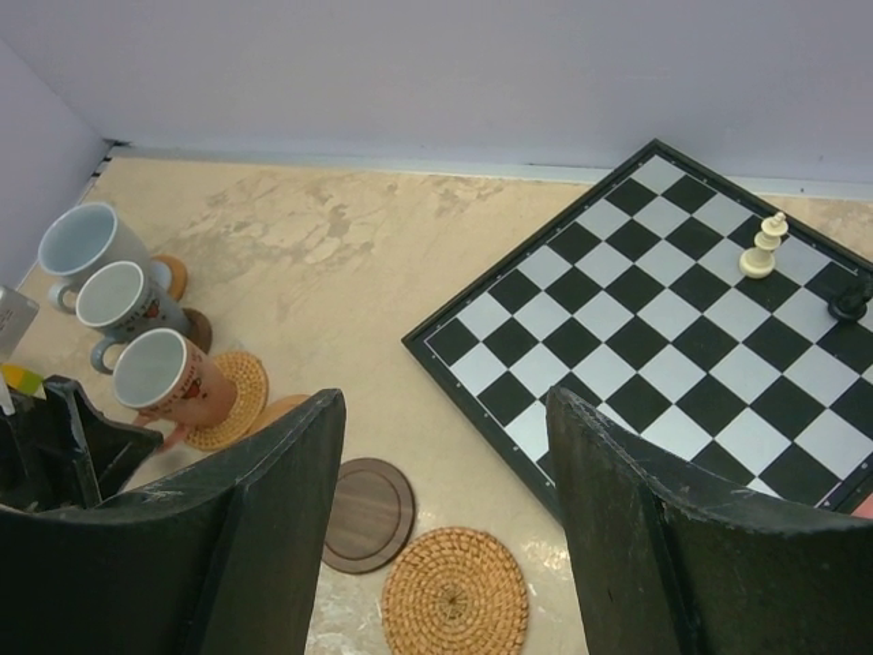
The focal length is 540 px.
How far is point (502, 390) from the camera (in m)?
0.43
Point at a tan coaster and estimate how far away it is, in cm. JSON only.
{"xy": [243, 369], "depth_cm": 51.7}
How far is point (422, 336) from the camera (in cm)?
47.1
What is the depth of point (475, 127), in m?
0.57
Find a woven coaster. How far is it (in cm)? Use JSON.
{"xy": [453, 594], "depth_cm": 38.4}
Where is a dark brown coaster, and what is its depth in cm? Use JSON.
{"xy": [374, 501], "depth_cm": 42.7}
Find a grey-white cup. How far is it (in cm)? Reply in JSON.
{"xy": [89, 238], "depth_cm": 54.5}
